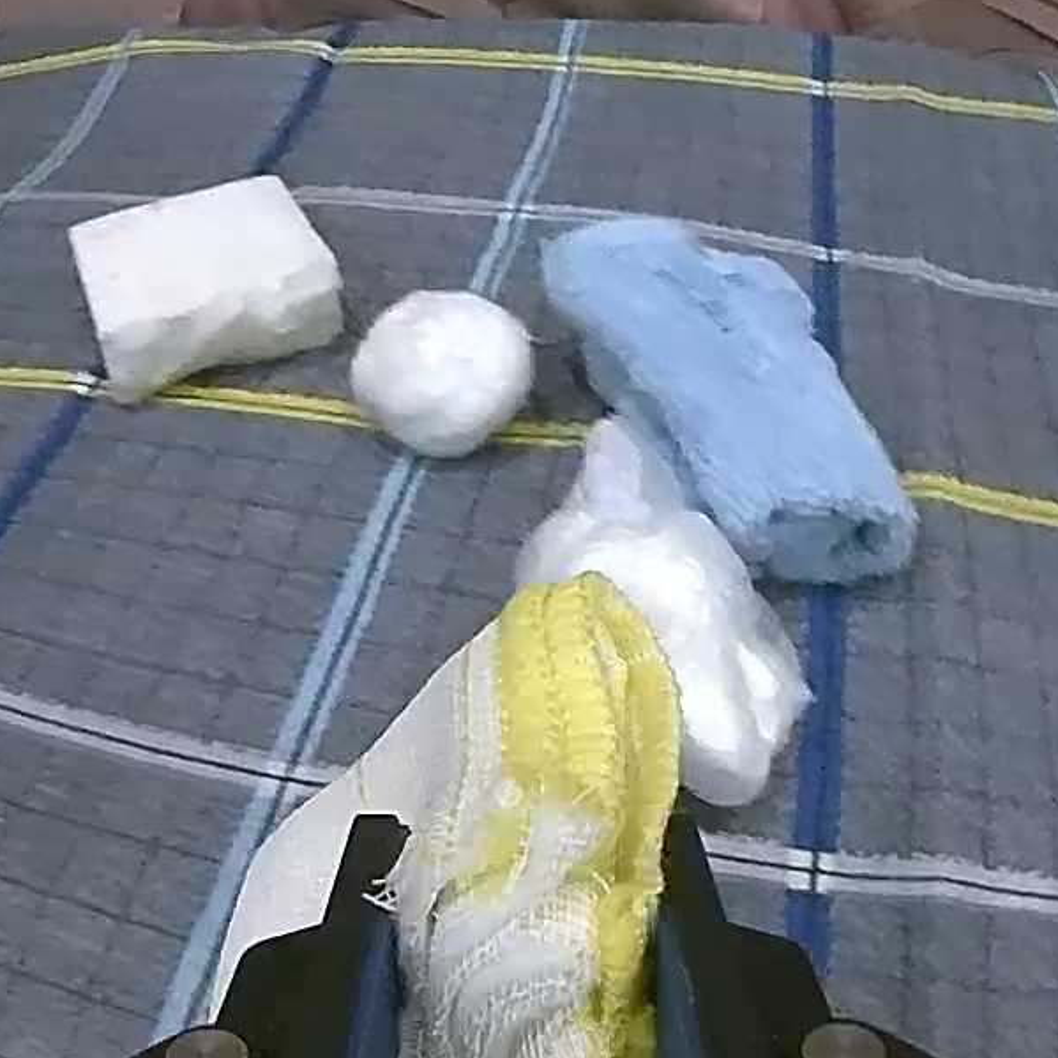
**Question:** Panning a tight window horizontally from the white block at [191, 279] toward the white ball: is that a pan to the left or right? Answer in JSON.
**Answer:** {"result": "right"}

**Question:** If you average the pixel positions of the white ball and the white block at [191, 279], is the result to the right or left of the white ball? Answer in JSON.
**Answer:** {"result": "left"}

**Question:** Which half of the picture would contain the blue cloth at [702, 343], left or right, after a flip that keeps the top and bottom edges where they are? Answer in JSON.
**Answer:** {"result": "left"}

